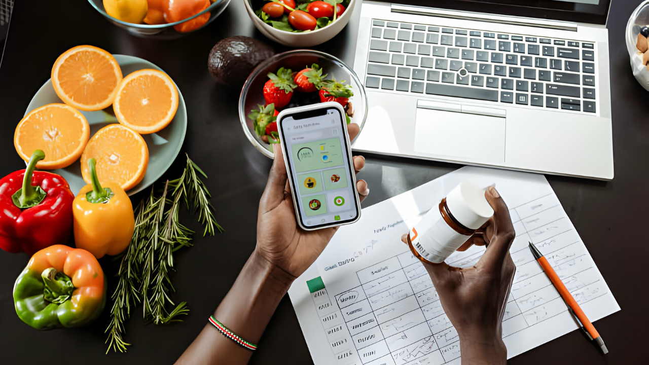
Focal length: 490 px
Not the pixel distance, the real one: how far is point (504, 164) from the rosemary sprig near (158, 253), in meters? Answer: About 0.415 m.
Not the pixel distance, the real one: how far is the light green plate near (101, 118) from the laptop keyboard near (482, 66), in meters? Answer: About 0.472 m.
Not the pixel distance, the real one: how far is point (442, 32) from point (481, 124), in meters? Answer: About 0.129 m.
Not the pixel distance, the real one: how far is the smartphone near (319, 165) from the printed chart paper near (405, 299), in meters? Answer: About 0.182 m.
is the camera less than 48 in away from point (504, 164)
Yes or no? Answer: Yes.
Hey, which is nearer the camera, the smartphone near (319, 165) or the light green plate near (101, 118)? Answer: The smartphone.
